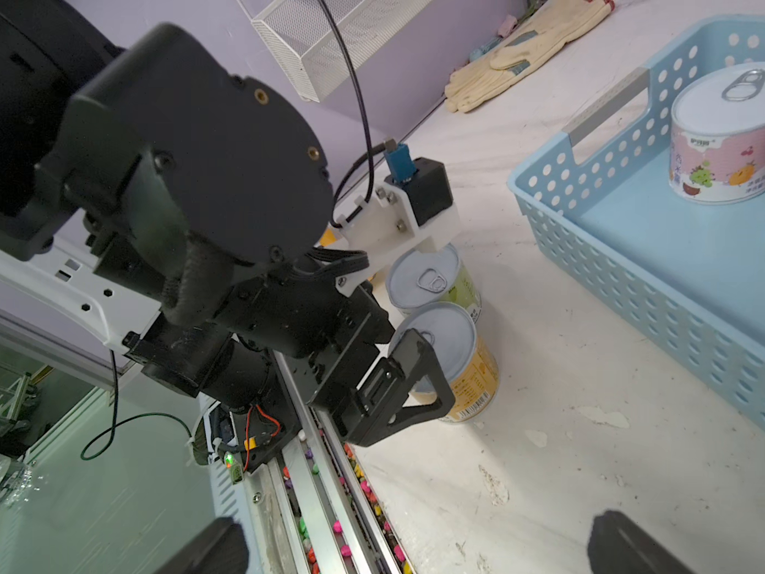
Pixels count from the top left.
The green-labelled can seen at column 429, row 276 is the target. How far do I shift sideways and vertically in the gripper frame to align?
right 11 millimeters and down 26 millimeters
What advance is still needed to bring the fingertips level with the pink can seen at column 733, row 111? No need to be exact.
240 millimeters
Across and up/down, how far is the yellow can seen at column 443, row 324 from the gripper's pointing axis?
right 22 millimeters and down 45 millimeters
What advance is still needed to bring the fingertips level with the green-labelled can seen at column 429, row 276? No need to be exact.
252 millimeters
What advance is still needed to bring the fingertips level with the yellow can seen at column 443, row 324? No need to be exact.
201 millimeters
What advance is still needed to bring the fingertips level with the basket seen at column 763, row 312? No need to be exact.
163 millimeters
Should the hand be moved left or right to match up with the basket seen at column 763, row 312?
right
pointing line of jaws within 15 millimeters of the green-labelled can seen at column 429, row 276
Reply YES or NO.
NO
